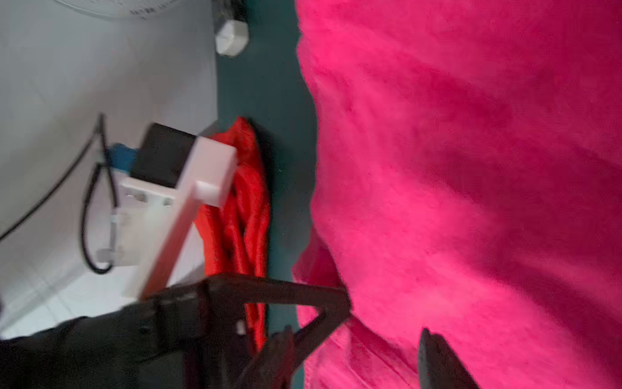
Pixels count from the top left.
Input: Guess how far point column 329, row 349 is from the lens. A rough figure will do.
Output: 20 centimeters
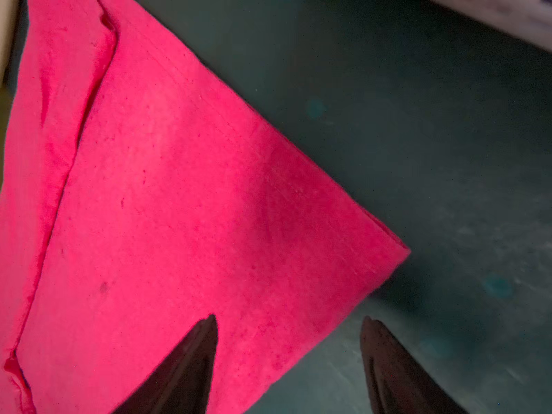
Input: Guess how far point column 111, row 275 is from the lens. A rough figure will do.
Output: 21 centimeters
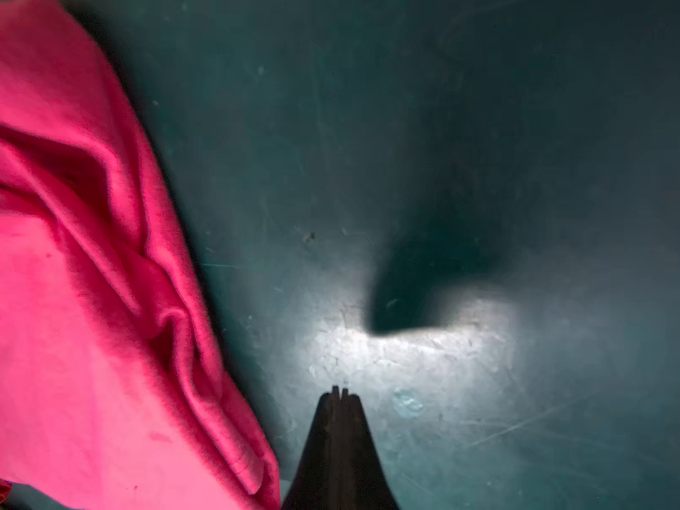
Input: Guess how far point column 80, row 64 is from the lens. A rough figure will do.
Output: 9 centimeters
